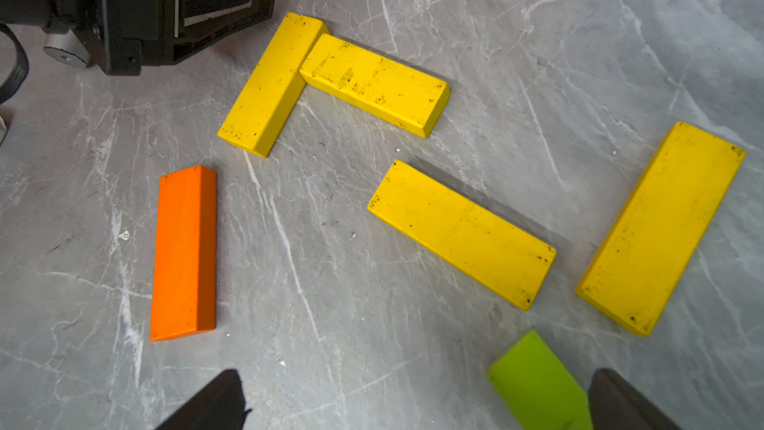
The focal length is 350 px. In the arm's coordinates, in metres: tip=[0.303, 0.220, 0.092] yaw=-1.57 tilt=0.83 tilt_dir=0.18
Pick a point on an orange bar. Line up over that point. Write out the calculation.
Orange bar: at (182, 313)
Spot straight below the gripper: (450, 362)
Error right in the picture ≈ -0.139 m
Error up in the picture ≈ 0.018 m
Picture right, in the arm's axes = (cos(yaw), sin(yaw)) = (cos(-1.57), sin(-1.57)) = (0.001, -1.000)
Picture up, in the arm's axes = (-sin(yaw), cos(yaw)) = (1.000, 0.001)
Move = error right × picture right + error up × picture up = -0.139 × (0.001, -1.000) + 0.018 × (1.000, 0.001) = (0.018, 0.139) m
New position = tip + move = (0.303, 0.220) + (0.018, 0.139) = (0.321, 0.359) m
Length of the move = √(0.018² + 0.139²) = 0.140 m
Already lined up (within 0.02 m)? 0.140 ≥ 0.02, so no
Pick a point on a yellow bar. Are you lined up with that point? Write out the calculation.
Yellow bar: at (379, 85)
Spot straight below the gripper: (450, 362)
Error right in the picture ≈ -0.036 m
Error up in the picture ≈ 0.135 m
Picture right, in the arm's axes = (cos(yaw), sin(yaw)) = (cos(-1.57), sin(-1.57)) = (0.001, -1.000)
Picture up, in the arm's axes = (-sin(yaw), cos(yaw)) = (1.000, 0.001)
Move = error right × picture right + error up × picture up = -0.036 × (0.001, -1.000) + 0.135 × (1.000, 0.001) = (0.135, 0.036) m
New position = tip + move = (0.303, 0.220) + (0.135, 0.036) = (0.438, 0.256) m
Length of the move = √(0.135² + 0.036²) = 0.140 m
Lined up (within 0.02 m)? 0.140 ≥ 0.02, so no
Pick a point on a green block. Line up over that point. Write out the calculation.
Green block: at (544, 397)
Spot straight below the gripper: (450, 362)
Error right in the picture ≈ 0.040 m
Error up in the picture ≈ -0.011 m
Picture right, in the arm's axes = (cos(yaw), sin(yaw)) = (cos(-1.57), sin(-1.57)) = (0.001, -1.000)
Picture up, in the arm's axes = (-sin(yaw), cos(yaw)) = (1.000, 0.001)
Move = error right × picture right + error up × picture up = 0.040 × (0.001, -1.000) + (-0.011) × (1.000, 0.001) = (-0.011, -0.040) m
New position = tip + move = (0.303, 0.220) + (-0.011, -0.040) = (0.292, 0.180) m
Length of the move = √((-0.011)² + (-0.040)²) = 0.041 m
Already lined up (within 0.02 m)? 0.041 ≥ 0.02, so no
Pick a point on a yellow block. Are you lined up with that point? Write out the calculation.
Yellow block: at (639, 263)
Spot straight below the gripper: (450, 362)
Error right in the picture ≈ 0.084 m
Error up in the picture ≈ 0.040 m
Picture right, in the arm's axes = (cos(yaw), sin(yaw)) = (cos(-1.57), sin(-1.57)) = (0.001, -1.000)
Picture up, in the arm's axes = (-sin(yaw), cos(yaw)) = (1.000, 0.001)
Move = error right × picture right + error up × picture up = 0.084 × (0.001, -1.000) + 0.040 × (1.000, 0.001) = (0.040, -0.084) m
New position = tip + move = (0.303, 0.220) + (0.040, -0.084) = (0.343, 0.136) m
Length of the move = √(0.040² + (-0.084)²) = 0.093 m
Lined up (within 0.02 m)? 0.093 ≥ 0.02, so no
